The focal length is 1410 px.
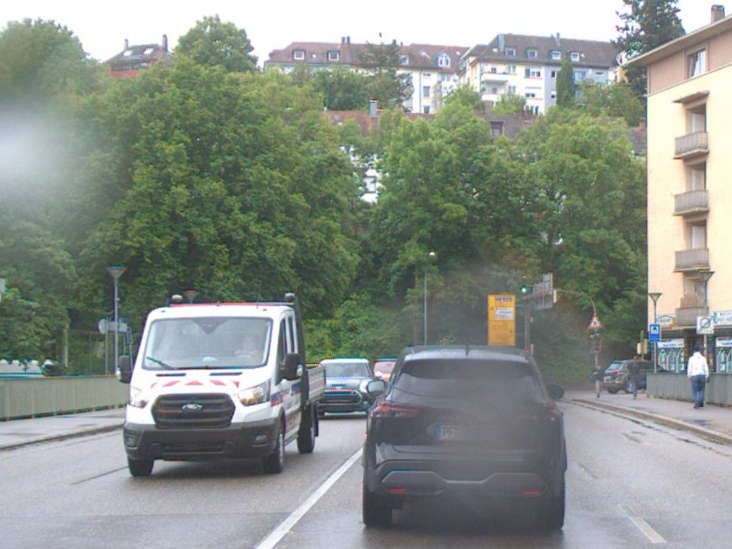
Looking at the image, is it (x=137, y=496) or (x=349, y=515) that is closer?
(x=349, y=515)

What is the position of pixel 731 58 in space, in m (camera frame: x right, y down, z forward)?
(18.24, -10.33, 69.83)

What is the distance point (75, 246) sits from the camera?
67676 mm

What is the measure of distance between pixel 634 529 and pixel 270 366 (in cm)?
752

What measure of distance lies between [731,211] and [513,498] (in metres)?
60.3

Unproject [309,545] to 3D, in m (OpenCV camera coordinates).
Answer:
(-0.46, 2.10, 11.45)

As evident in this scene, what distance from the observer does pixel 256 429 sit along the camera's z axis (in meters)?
18.3

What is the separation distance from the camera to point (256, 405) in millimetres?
18534

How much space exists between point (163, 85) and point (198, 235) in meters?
8.95

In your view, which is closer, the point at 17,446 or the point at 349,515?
the point at 349,515

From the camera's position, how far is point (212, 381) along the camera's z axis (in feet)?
61.0

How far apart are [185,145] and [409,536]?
56.4 metres

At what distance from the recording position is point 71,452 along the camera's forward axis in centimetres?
2433

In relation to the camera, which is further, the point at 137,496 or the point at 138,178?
the point at 138,178

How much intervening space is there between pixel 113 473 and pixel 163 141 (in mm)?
50977

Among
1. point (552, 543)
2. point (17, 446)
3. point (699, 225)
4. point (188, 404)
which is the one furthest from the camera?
point (699, 225)

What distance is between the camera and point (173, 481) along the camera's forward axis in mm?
17725

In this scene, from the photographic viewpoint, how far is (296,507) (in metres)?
14.1

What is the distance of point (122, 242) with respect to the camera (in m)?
65.9

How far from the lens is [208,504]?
14.8m

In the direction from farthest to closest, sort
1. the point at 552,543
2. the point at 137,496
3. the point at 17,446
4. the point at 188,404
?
1. the point at 17,446
2. the point at 188,404
3. the point at 137,496
4. the point at 552,543

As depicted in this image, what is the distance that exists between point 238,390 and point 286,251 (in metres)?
49.3

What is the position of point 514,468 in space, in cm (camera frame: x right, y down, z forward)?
(123, 153, 1166)
